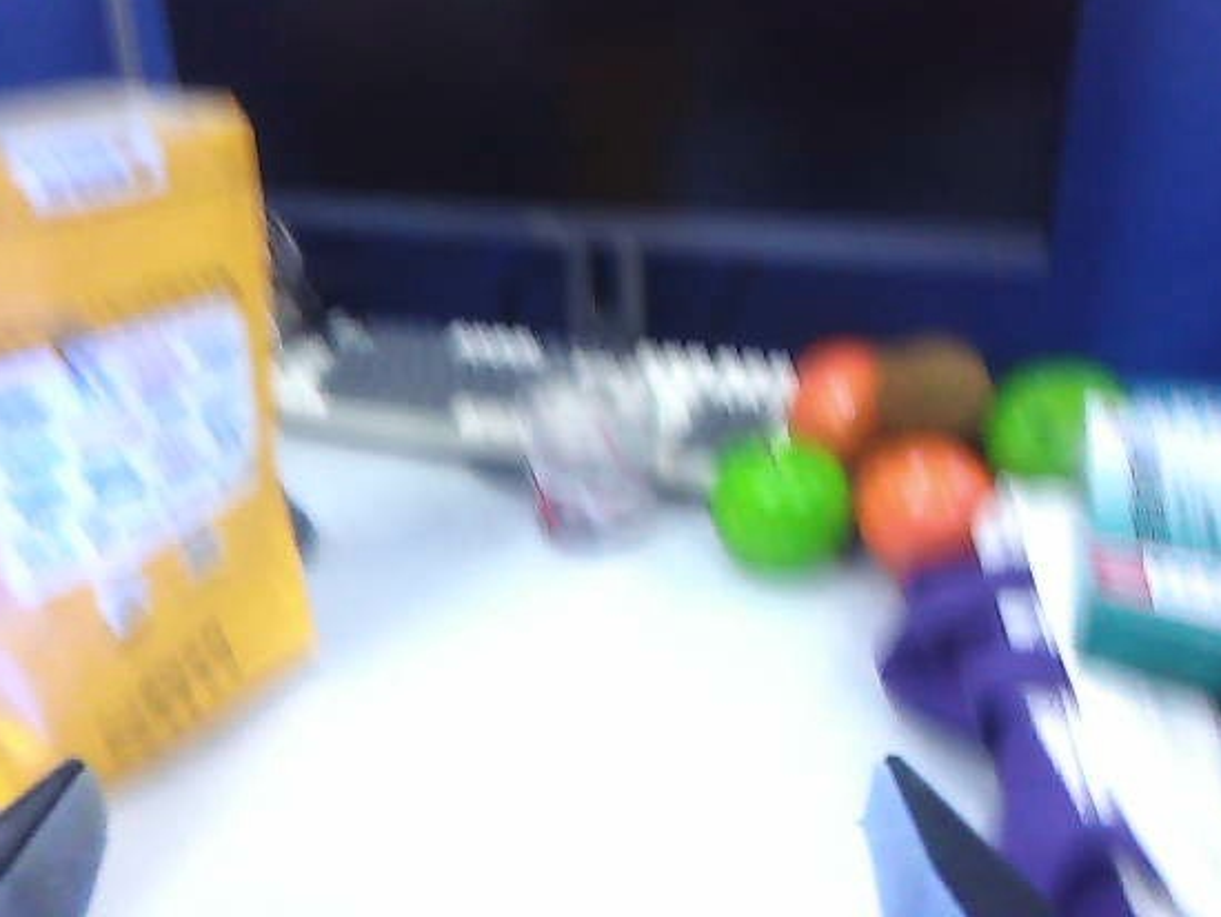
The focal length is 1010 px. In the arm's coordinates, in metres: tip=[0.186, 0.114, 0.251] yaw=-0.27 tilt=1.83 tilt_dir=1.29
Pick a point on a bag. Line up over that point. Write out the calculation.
Bag: pixel (69, 429)
Where the gripper would land: below the image
Error right in the image ~ -0.190 m
Error up in the image ~ 0.270 m
Image right, in the arm's axes = (cos(yaw), sin(yaw)) = (cos(-0.27), sin(-0.27)) = (0.964, -0.267)
Image up, in the arm's axes = (-sin(yaw), cos(yaw)) = (0.267, 0.964)
Move = error right * image right + error up * image up = -0.190 * (0.964, -0.267) + 0.270 * (0.267, 0.964) = (-0.111, 0.311) m
Target = tip + move = (0.186, 0.114) + (-0.111, 0.311) = (0.075, 0.425) m
Length of the move = sqrt((-0.111)**2 + 0.311**2) = 0.330 m
Already lined up (within 0.02 m)? 0.330 >= 0.02, so no
